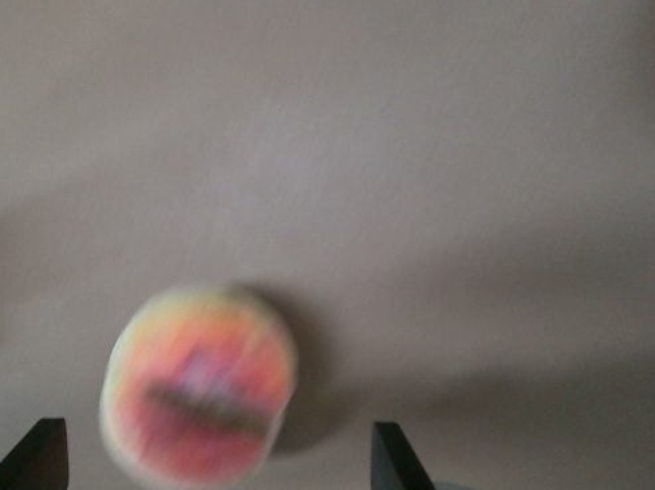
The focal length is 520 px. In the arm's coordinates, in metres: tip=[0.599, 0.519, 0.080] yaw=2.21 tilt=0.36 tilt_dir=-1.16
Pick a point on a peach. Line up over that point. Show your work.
Peach: pixel (198, 388)
Where the gripper would land: (281, 379)
Offset right in the image ≈ -0.027 m
Offset up in the image ≈ 0.000 m
Image right, in the arm's axes = (cos(yaw), sin(yaw)) = (cos(2.21), sin(2.21)) = (-0.597, 0.803)
Image up, in the arm's axes = (-sin(yaw), cos(yaw)) = (-0.803, -0.597)
Move = offset right · image right + offset up · image up = -0.027 · (-0.597, 0.803) + 0.000 · (-0.803, -0.597) = (0.016, -0.022) m
Target = tip + move = (0.599, 0.519) + (0.016, -0.022) = (0.615, 0.497) m
Distance to move = √(0.016² + (-0.022)²) = 0.027 m
Lined up before the move (within 0.02 m)? 0.027 ≥ 0.02, so no
